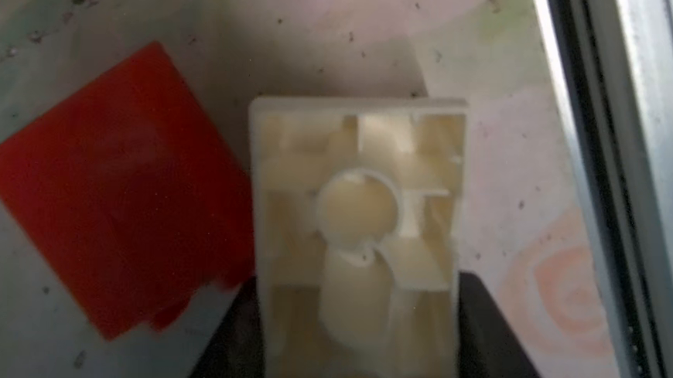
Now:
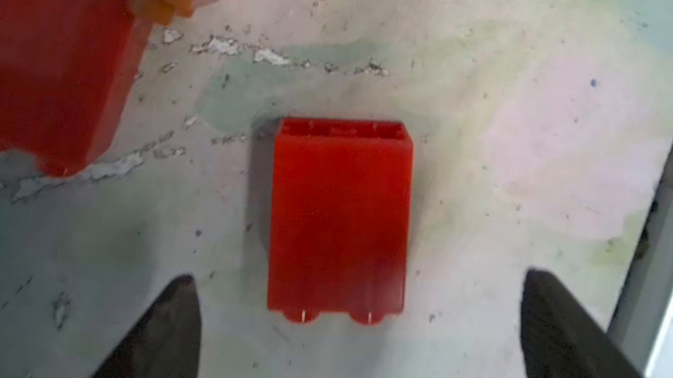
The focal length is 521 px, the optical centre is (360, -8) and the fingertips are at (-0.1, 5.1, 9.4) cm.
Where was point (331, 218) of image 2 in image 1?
[107, 202]
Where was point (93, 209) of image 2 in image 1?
out of view
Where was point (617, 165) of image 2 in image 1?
out of view
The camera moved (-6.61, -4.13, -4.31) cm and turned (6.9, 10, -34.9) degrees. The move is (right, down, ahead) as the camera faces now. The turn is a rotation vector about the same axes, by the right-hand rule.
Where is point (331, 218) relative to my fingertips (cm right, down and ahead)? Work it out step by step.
Match in image 1: (107, 202)
Lens distortion: small
With the camera's turn undone = (107, 202) rotated by (-6.9, -10, 34.9) degrees = (-139, 58)
Shift in x = -139 - 331 = -470 px
Pixels from centre = -139 - 360 = -499 px
Depth = (focal length * move right - pixels from centre * move ahead) / shift = (521 * (-6.61) - (-499) * (-4.31)) / (-470) = (-3443.81 - 2150.69) / (-470) = -5594.5 / (-470) = 11.9 cm
Right of the camera ~ -0.7 cm
Down from the camera ~ 4.8 cm
Offset = (right, down, depth) - fingertips = (-0.7, 4.8, 11.9) - (-0.1, 5.1, 9.4) = (-0.6, -0.3, 2.5) cm
Is that point where the fingertips would close? no
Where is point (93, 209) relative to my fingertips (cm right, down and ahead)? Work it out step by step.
Match in image 1: out of view, so can't triangulate
Depth by eye ~ 13.0 cm
Right of the camera ~ -6.7 cm
Down from the camera ~ 5.0 cm
Offset = (right, down, depth) - fingertips = (-6.7, 5.0, 13.0) - (-0.1, 5.1, 9.4) = (-6.6, -0.1, 3.6) cm
Is that point where the fingertips would close? no
